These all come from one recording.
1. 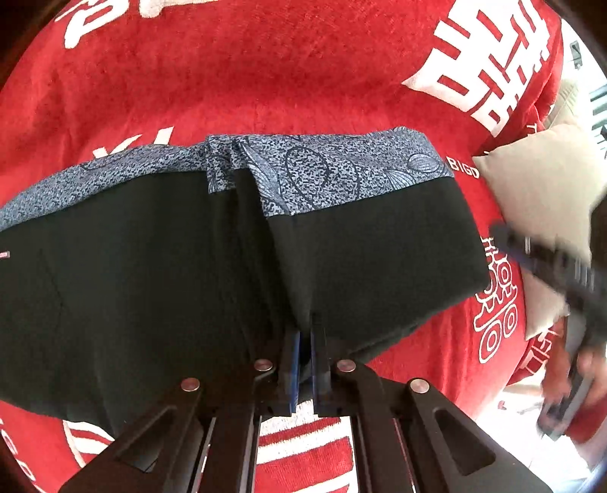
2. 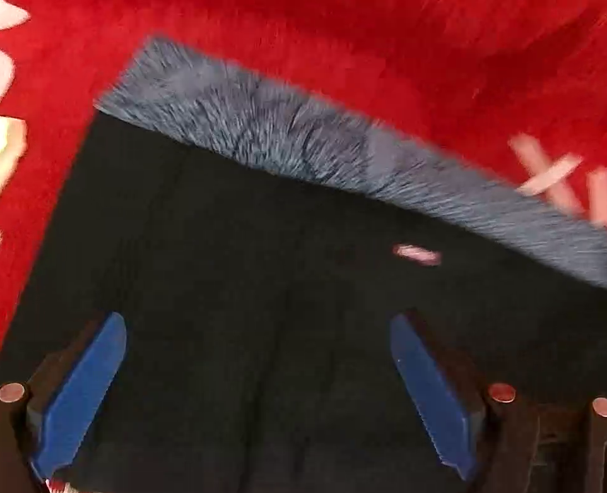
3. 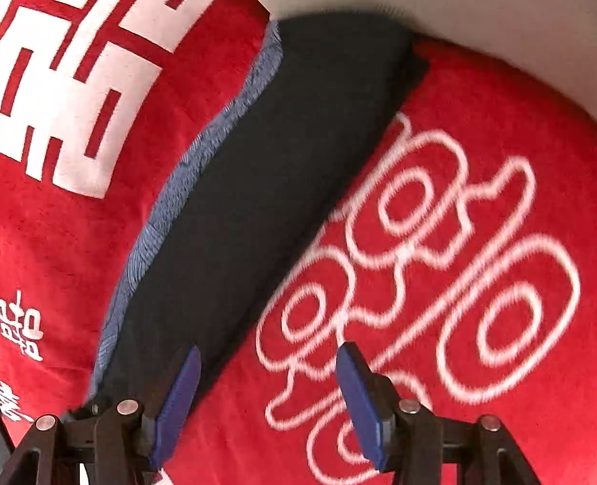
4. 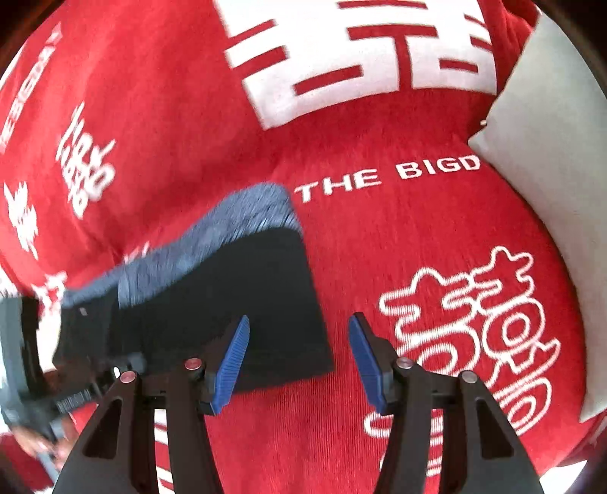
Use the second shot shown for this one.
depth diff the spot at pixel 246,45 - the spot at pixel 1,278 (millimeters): 51
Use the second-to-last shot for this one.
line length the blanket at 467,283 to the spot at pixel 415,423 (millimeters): 64
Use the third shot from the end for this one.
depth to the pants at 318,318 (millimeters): 148
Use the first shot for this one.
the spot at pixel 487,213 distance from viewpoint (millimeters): 288
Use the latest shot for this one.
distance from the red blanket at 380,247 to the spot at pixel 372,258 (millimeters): 12
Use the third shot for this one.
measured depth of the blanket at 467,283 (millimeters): 104
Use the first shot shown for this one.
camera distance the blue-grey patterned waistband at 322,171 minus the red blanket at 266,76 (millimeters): -24
